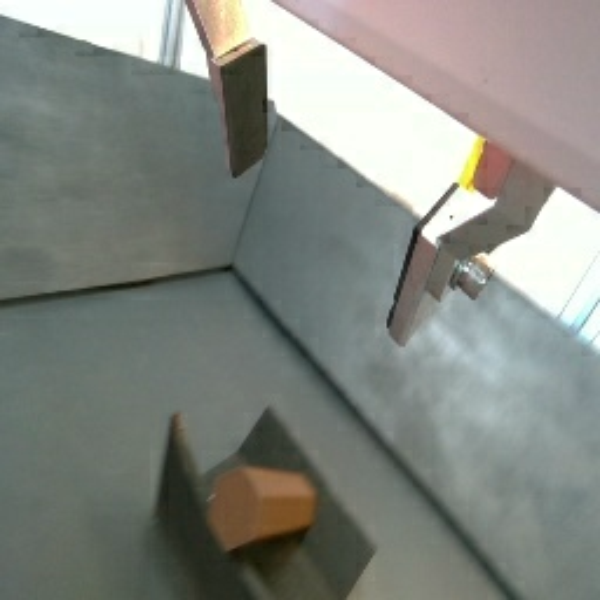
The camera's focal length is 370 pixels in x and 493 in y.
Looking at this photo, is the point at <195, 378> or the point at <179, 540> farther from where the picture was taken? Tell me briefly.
The point at <195, 378> sits farther back.
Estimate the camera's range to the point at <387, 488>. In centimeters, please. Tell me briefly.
It's 35.7 cm away.
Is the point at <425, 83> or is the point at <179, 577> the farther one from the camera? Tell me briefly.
That would be the point at <179, 577>.
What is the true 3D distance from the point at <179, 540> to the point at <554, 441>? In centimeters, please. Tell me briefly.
34.7 cm
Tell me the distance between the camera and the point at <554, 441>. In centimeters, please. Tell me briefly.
35.2 cm from the camera.
